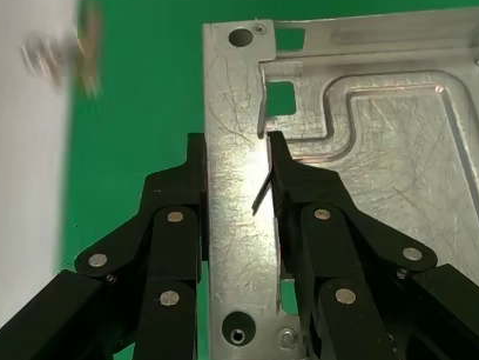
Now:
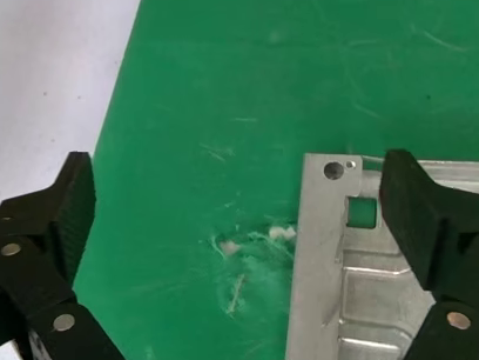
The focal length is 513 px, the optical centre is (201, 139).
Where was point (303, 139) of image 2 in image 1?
hidden
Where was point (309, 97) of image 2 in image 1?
hidden
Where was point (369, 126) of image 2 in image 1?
hidden
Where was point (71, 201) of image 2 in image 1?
on the gripper
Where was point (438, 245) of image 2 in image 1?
on the gripper
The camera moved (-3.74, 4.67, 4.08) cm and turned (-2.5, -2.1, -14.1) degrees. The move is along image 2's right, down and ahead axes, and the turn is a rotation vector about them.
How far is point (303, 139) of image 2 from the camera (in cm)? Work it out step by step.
Match in image 1: hidden, so can't triangulate
Depth ~ 24.3 cm
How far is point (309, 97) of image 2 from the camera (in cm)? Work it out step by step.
Match in image 1: hidden, so can't triangulate
Depth ~ 25.3 cm
